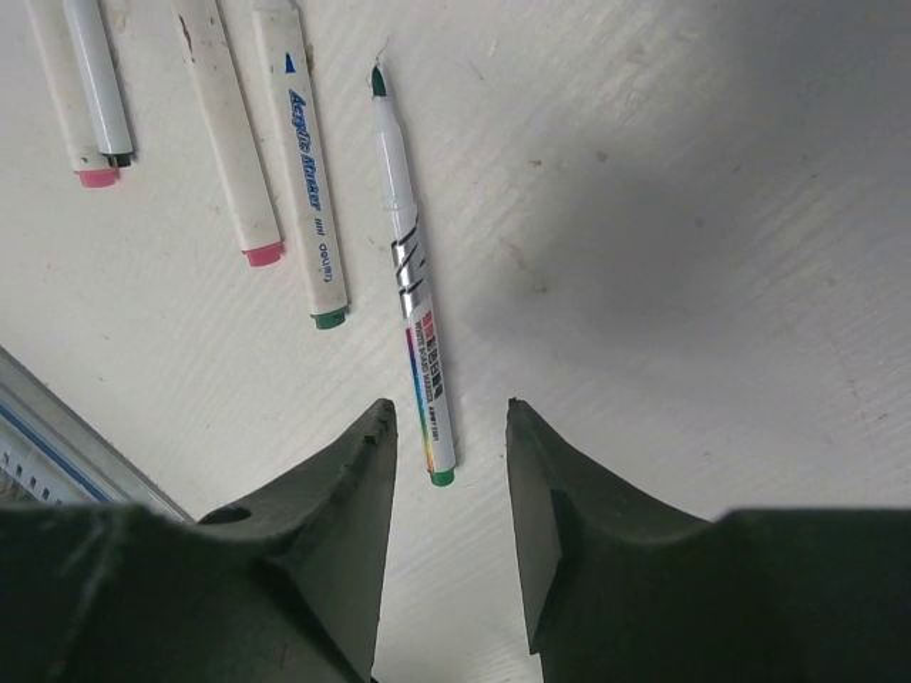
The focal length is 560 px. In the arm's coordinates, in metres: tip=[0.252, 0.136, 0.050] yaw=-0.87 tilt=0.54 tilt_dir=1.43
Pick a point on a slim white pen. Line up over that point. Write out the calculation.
Slim white pen: pixel (276, 22)
Where the gripper would land: (491, 356)
Gap right in the image: about -0.060 m
Gap up in the image: about 0.092 m
Image right, in the arm's axes = (cos(yaw), sin(yaw)) = (cos(-0.87), sin(-0.87)) = (0.645, -0.764)
Image up, in the arm's axes = (-sin(yaw), cos(yaw)) = (0.764, 0.645)
Move = gap right * image right + gap up * image up = -0.060 * (0.645, -0.764) + 0.092 * (0.764, 0.645) = (0.032, 0.105) m
New position = tip + move = (0.252, 0.136) + (0.032, 0.105) = (0.284, 0.241) m
Distance to move = sqrt(0.032^2 + 0.105^2) = 0.110 m
Lined up before the move (within 0.02 m)? 0.110 >= 0.02, so no
